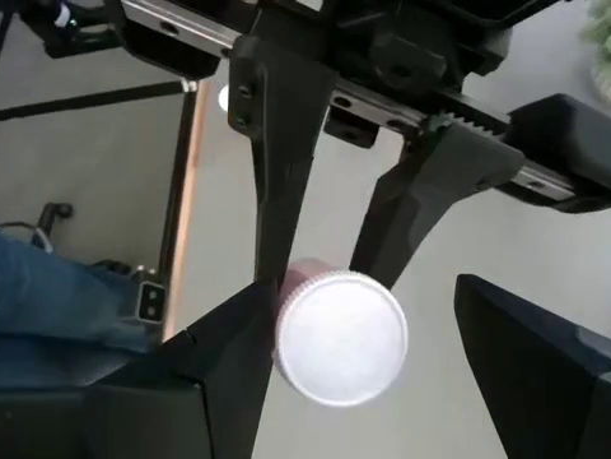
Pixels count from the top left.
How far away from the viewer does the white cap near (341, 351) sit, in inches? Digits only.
3.3

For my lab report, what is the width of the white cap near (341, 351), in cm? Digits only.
2.7

